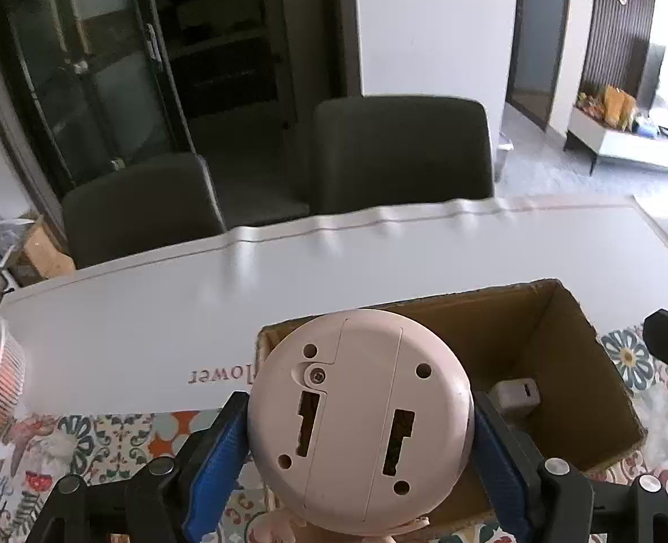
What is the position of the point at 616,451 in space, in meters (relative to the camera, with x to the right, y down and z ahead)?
(0.192, 0.118, 0.156)

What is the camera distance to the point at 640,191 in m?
1.827

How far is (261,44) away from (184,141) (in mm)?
1815

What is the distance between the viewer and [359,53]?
1.076 metres

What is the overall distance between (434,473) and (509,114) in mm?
3407

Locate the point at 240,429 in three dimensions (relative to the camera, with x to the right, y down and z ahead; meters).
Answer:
(-0.029, 0.047, 0.096)

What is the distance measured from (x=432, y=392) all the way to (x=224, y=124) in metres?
3.197

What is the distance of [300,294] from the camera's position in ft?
1.490

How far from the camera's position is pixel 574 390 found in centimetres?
21.6

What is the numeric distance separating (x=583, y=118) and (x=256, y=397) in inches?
107.61

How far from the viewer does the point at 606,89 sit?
68.32 inches

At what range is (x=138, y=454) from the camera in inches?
12.47

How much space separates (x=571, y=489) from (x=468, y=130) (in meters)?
0.720

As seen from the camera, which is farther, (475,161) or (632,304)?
(475,161)

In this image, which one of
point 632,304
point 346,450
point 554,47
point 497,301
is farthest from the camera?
point 554,47

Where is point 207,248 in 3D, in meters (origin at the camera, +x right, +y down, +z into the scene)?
(-0.204, -0.039, 0.540)

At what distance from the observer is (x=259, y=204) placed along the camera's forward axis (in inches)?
73.35

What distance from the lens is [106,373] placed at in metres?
0.396

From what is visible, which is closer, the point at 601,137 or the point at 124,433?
the point at 124,433

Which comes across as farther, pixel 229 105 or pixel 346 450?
pixel 229 105

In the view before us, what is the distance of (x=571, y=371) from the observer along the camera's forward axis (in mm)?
221

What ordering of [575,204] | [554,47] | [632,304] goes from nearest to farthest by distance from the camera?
[632,304], [575,204], [554,47]

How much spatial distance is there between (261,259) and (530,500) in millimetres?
482
